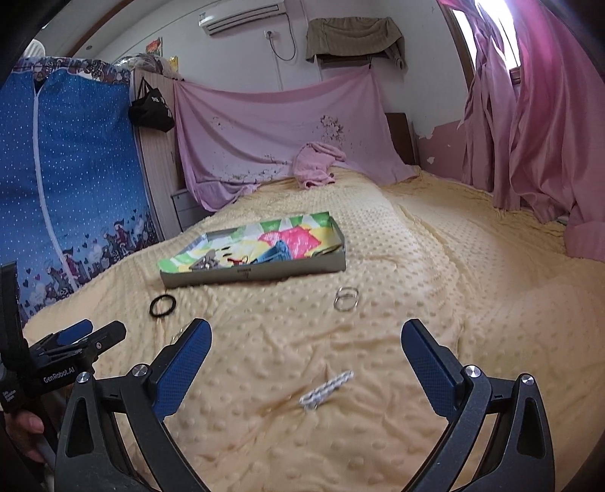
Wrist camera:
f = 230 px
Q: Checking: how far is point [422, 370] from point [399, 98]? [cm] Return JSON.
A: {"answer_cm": 210.5}
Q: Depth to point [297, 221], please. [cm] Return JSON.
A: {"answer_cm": 58.5}
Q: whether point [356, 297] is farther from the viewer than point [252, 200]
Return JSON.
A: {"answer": false}
